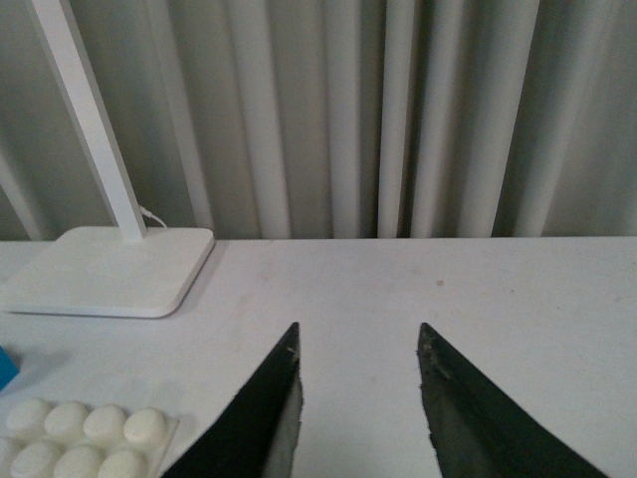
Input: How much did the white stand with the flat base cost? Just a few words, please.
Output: Can't tell from the photo.
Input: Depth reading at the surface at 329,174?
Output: About 53.7 cm from the camera.
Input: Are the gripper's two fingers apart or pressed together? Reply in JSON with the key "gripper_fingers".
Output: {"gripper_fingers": "apart"}
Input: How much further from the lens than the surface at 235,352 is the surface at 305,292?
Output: Around 7.1 cm deeper.
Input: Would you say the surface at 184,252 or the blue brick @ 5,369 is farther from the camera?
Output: The surface at 184,252 is more distant.
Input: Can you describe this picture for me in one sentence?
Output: Two dark gripper fingers reach over a mostly bare white table, with a white stand, a cluster of cream-coloured rounded shapes and a bit of a blue object on the left, and grey curtains behind.
